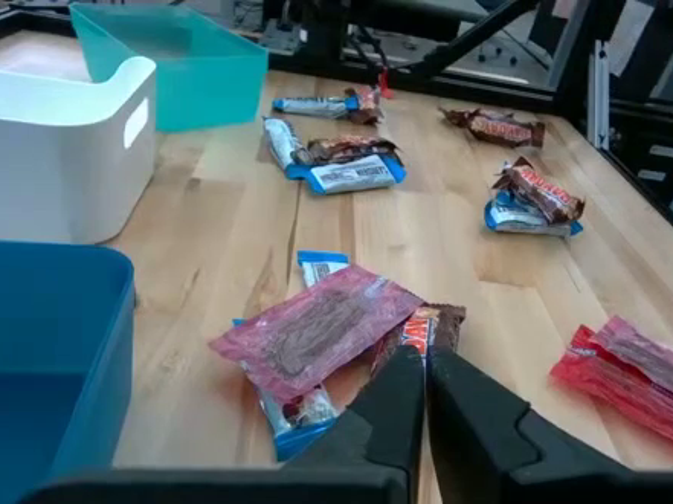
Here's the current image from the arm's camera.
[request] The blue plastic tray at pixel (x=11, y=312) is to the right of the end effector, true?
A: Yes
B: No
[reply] B
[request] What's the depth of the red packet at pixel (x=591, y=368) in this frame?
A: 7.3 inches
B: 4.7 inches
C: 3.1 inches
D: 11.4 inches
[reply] D
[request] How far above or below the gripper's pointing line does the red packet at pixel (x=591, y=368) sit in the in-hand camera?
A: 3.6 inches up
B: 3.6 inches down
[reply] B
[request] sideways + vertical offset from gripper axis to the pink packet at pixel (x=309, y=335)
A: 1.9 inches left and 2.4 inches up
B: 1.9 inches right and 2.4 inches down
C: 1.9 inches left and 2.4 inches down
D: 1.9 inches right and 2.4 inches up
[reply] C
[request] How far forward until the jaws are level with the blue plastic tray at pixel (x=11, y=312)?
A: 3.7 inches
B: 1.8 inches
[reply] A
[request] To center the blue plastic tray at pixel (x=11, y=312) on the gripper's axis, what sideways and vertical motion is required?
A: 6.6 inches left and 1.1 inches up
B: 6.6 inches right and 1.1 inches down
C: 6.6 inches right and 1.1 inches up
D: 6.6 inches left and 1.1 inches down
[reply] D
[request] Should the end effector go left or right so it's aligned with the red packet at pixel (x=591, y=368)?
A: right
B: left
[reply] A
